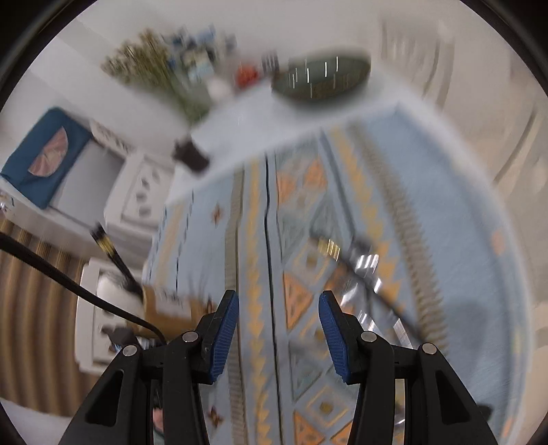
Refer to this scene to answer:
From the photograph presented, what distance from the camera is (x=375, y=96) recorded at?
13.99 inches

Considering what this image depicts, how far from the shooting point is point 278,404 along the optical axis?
227 mm

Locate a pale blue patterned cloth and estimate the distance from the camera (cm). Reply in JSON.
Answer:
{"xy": [301, 259], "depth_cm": 29.5}

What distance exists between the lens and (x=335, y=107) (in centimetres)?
39.8

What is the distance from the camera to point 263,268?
1.054 feet

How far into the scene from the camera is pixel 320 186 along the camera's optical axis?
0.329m

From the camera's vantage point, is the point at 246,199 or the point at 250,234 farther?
the point at 246,199

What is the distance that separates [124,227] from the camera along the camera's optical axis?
0.549m

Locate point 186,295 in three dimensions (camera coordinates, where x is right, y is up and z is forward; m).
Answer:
(-0.178, -0.105, 0.389)

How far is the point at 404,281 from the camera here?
214mm

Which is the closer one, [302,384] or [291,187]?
[302,384]

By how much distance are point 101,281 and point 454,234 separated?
20.01 inches

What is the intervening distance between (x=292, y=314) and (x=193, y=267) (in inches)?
9.36

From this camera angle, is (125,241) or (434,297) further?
(125,241)

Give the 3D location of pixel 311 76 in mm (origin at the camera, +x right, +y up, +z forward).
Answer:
(98, 449, 435)

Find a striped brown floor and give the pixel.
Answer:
(30, 291)

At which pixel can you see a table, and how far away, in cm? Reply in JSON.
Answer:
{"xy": [445, 191], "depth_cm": 21.4}

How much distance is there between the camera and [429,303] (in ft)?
0.617

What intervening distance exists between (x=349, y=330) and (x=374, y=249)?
0.193 metres

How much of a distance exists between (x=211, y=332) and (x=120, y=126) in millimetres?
1010
